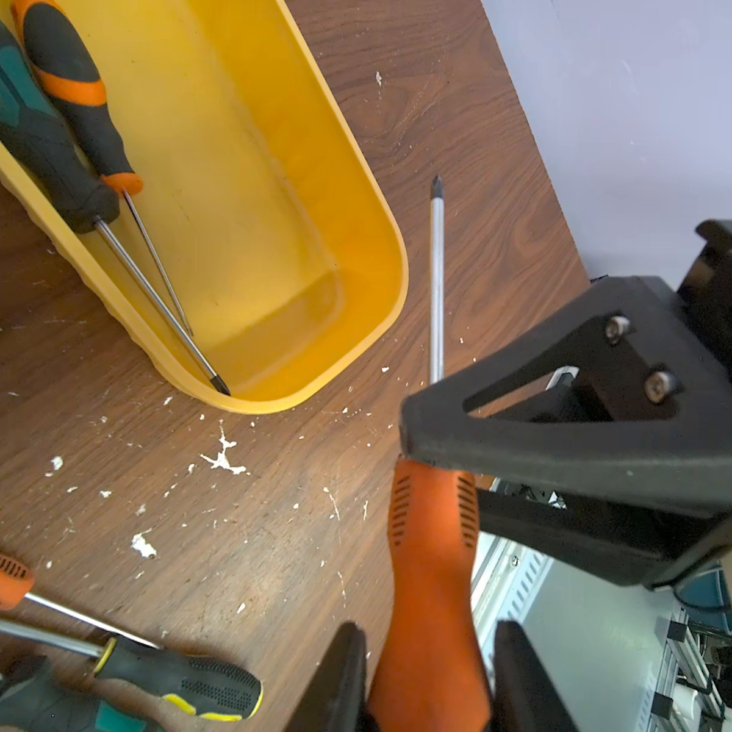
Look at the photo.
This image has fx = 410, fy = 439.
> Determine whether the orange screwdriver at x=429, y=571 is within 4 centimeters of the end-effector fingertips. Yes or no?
Yes.
